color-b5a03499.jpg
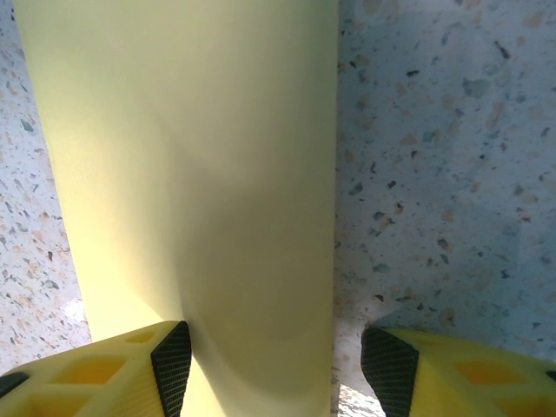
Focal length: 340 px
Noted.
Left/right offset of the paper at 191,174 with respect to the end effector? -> 2.2 centimetres left
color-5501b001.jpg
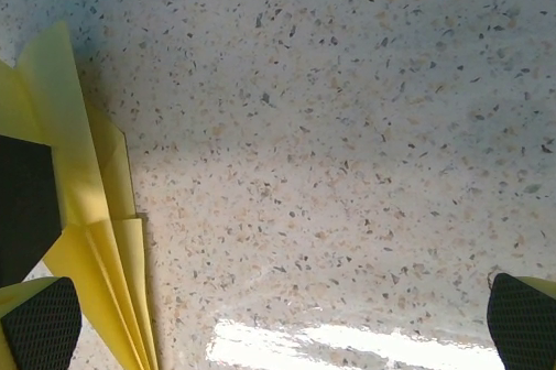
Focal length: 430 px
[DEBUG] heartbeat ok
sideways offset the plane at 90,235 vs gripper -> 9.1 centimetres left
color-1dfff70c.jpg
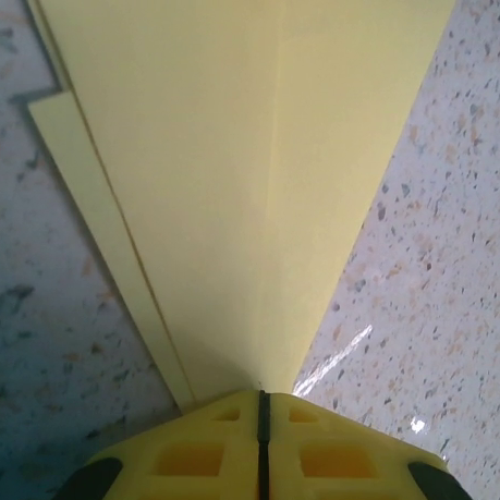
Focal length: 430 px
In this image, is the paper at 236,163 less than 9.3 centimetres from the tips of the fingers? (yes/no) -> yes
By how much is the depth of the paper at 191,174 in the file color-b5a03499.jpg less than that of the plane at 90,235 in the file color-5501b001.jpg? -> 12.3 centimetres
